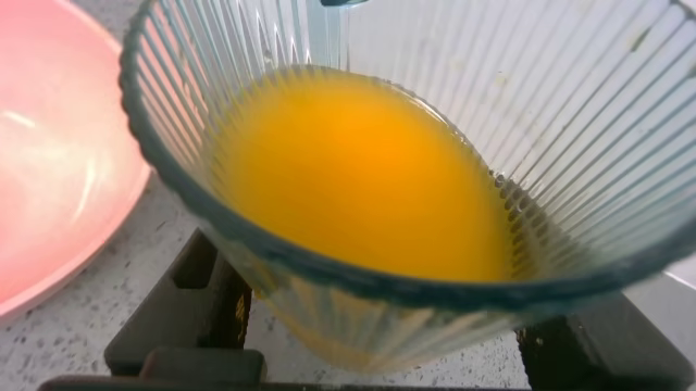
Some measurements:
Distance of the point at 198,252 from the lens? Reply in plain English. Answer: I'd say 85 mm.
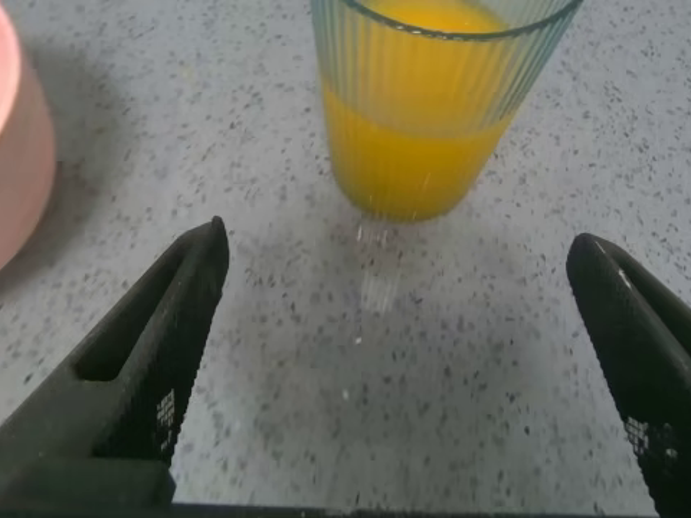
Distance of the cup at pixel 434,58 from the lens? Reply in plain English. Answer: I'd say 121 mm.
